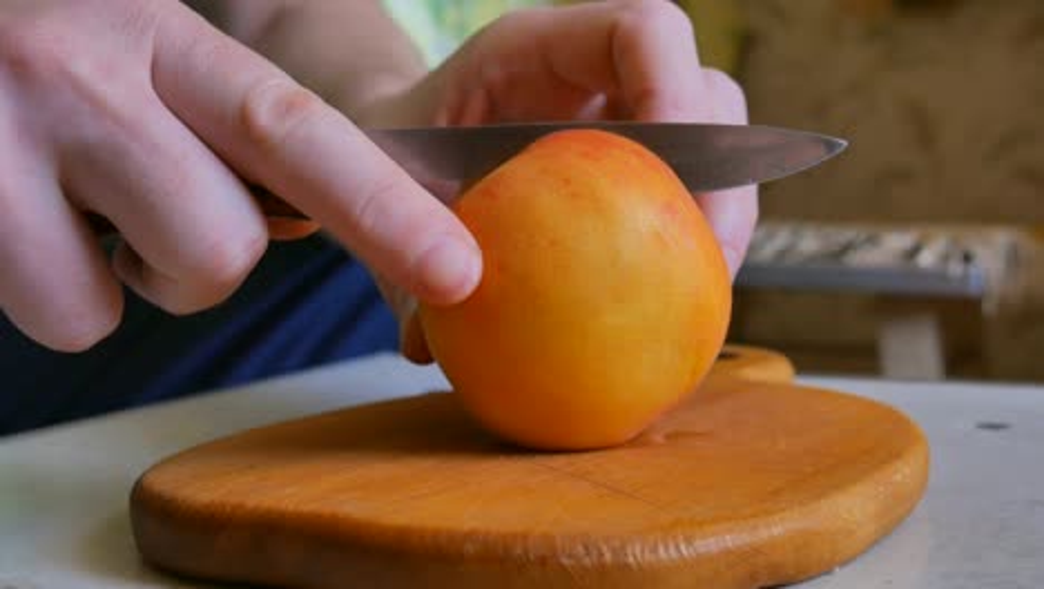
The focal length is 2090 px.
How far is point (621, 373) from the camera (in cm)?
47.5
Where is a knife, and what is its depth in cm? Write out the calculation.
Pixel: (665, 141)
Edge pixels: (97, 221), (839, 141)
Size in pixels = sqrt((839 - 97)^2 + (221 - 141)^2) = 746 px
True size ≈ 19.0 cm
Distance = focal length * true size / size in pixels = 2090 * 19.0 / 746 = 53.2 cm
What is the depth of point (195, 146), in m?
0.45
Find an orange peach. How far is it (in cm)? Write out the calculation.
Pixel: (583, 295)
Edge pixels: (534, 447), (630, 141)
Size in pixels = sqrt((630 - 534)^2 + (447 - 141)^2) = 321 px
True size ≈ 7.3 cm
Distance = focal length * true size / size in pixels = 2090 * 7.3 / 321 = 47.5 cm
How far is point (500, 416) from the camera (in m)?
0.49
